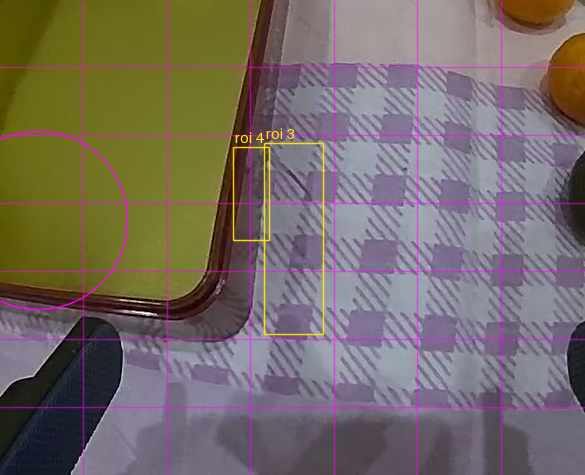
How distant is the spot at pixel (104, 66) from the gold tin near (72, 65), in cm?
1.9 cm
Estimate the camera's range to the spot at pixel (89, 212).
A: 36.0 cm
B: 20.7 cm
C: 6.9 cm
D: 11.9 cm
B
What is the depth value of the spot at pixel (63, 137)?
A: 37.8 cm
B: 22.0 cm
B
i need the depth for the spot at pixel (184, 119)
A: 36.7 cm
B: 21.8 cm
B
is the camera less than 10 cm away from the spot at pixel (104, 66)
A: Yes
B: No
B
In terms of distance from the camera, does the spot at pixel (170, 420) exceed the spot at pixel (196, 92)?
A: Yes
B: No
B
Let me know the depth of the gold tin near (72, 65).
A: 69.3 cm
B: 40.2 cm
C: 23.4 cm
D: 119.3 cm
C
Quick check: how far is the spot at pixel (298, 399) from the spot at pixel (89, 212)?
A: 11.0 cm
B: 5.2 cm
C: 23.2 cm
A
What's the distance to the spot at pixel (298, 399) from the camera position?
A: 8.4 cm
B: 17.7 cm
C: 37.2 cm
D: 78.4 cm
B
